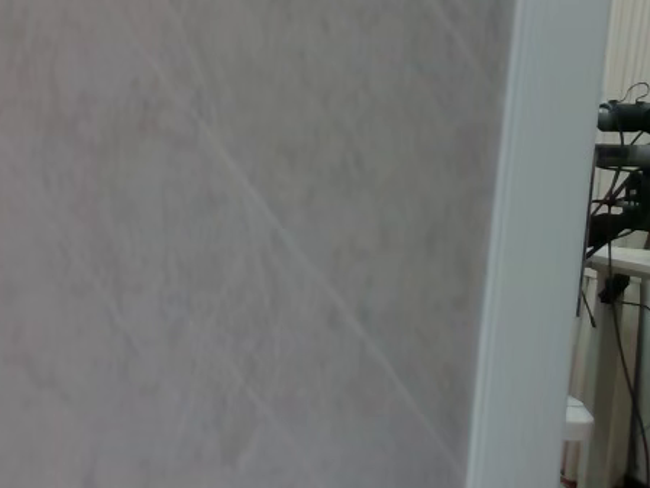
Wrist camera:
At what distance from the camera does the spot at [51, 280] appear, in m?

0.474 m

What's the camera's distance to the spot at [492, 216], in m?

0.531 m

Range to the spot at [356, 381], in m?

0.526 m

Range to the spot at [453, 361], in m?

0.539 m

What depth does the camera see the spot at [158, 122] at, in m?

0.475 m

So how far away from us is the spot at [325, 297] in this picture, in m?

0.513 m

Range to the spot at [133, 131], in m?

0.472 m

